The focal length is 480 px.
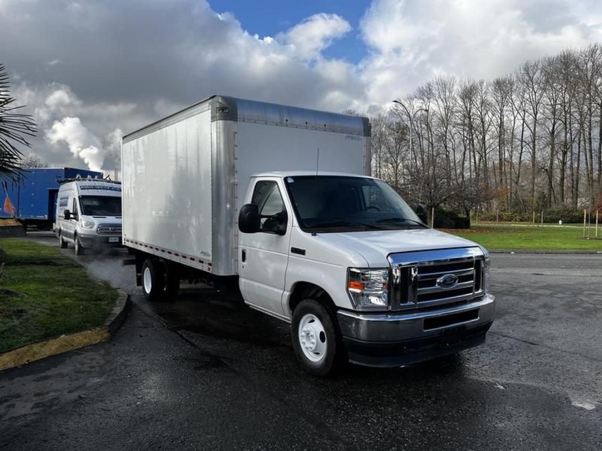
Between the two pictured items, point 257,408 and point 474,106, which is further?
point 474,106

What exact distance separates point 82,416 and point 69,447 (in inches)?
21.7

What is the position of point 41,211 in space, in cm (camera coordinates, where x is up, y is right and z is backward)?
(73, -1376, -2541)

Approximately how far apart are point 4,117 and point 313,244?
15.4 feet

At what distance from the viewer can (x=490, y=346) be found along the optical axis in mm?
6270

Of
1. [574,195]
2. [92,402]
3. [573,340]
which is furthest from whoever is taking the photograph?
[574,195]

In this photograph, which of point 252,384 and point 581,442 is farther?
point 252,384

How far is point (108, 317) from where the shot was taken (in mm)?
7078

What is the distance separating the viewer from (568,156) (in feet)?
193

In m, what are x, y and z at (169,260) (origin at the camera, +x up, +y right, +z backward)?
(-0.62, -2.30, -8.37)

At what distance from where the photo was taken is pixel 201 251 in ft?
21.9

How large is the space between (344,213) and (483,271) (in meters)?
1.63

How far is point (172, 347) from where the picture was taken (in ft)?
20.0

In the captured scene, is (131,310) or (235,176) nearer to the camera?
(235,176)

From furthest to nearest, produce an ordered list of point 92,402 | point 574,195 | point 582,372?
point 574,195 > point 582,372 > point 92,402

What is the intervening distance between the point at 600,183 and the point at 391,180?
2546 cm

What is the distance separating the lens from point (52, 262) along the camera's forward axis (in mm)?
13133

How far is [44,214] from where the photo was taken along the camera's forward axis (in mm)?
25359

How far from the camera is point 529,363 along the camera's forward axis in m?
5.59

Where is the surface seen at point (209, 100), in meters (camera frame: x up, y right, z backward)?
(1.64, -1.20, -6.31)

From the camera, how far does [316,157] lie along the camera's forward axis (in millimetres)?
6945

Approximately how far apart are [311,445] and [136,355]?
2987mm

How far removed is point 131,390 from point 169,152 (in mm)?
4241
